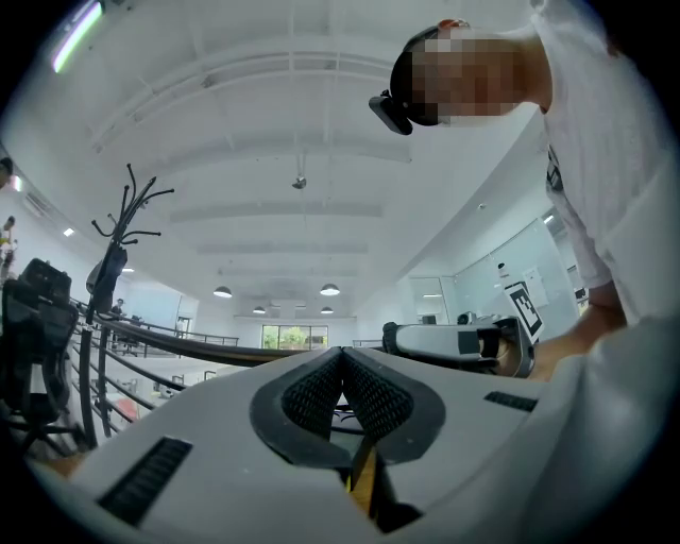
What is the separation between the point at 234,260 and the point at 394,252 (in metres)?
5.111

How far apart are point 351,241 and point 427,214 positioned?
2.775 meters

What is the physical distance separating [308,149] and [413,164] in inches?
77.01

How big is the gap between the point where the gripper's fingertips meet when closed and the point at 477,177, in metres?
2.238

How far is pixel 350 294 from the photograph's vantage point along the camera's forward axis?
737.0 cm

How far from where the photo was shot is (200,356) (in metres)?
0.502

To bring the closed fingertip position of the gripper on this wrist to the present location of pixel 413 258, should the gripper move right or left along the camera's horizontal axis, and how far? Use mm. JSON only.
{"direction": "right", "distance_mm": 1378}

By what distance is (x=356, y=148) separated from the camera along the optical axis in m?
2.399

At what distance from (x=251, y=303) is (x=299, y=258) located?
3521 mm

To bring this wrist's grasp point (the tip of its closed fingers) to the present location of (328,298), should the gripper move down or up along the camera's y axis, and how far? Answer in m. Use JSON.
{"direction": "down", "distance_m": 1.186}

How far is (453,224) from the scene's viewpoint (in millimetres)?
1959

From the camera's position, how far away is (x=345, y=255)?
530.2 cm

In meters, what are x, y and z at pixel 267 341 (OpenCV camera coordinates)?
(-3.344, 3.124, 6.525)

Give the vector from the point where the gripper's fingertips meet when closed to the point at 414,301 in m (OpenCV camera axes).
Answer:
(1.896, 0.704, 3.833)

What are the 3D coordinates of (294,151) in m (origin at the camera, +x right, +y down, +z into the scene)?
(-0.811, -2.096, 2.344)

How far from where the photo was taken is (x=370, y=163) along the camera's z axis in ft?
8.698

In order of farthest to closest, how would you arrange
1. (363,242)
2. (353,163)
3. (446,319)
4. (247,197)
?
(363,242) → (446,319) → (247,197) → (353,163)

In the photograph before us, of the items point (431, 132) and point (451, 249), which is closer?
point (431, 132)

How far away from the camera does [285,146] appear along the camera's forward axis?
88.32 inches

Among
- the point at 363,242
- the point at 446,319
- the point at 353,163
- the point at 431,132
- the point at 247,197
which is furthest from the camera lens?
the point at 363,242

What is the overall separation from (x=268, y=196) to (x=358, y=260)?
3559 millimetres

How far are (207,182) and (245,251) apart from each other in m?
2.438

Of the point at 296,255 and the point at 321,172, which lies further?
the point at 296,255

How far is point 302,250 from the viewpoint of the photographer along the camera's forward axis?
5.070 meters

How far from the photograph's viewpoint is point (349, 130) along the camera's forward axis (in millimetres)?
2092

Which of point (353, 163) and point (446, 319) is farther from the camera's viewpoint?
point (446, 319)

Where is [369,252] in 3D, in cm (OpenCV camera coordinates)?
(91.5, -66.3, 527.8)
